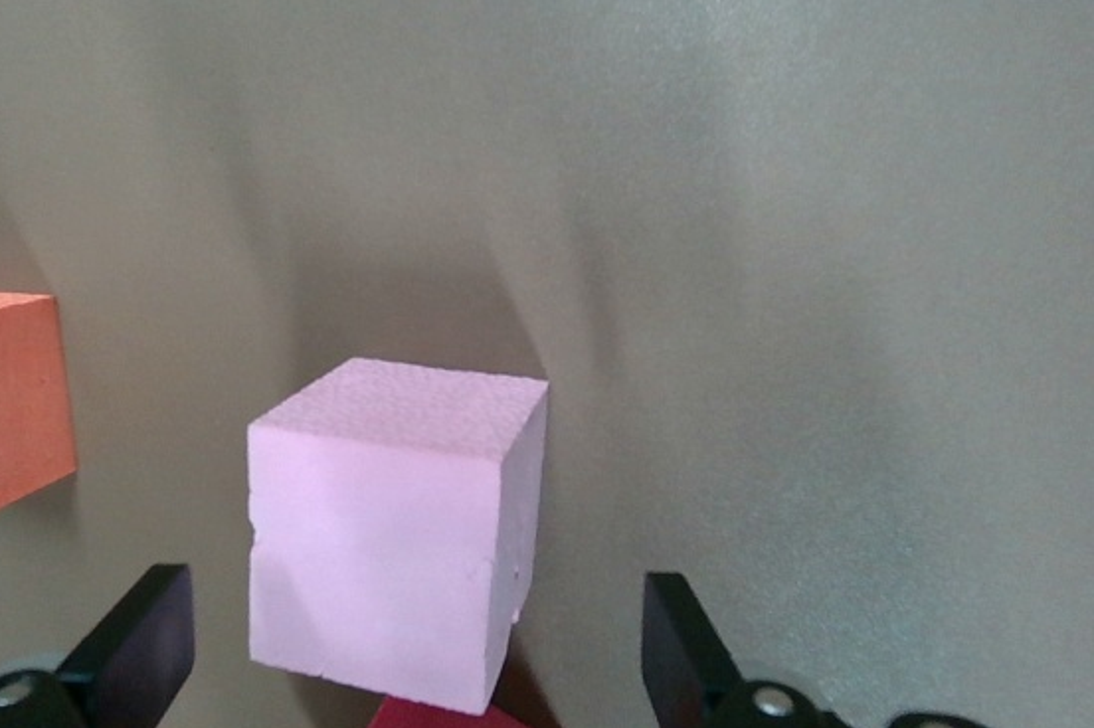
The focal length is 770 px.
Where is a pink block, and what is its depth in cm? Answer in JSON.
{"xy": [396, 471], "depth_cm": 16.5}
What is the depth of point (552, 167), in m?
0.202
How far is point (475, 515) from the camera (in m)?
0.162
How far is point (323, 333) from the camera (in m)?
0.230
